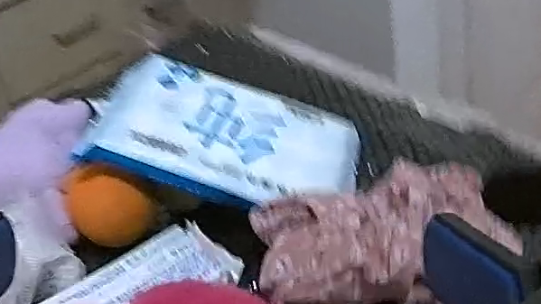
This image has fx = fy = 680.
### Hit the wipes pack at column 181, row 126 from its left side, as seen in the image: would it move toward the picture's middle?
yes

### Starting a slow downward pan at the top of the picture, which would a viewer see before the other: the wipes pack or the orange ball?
the wipes pack

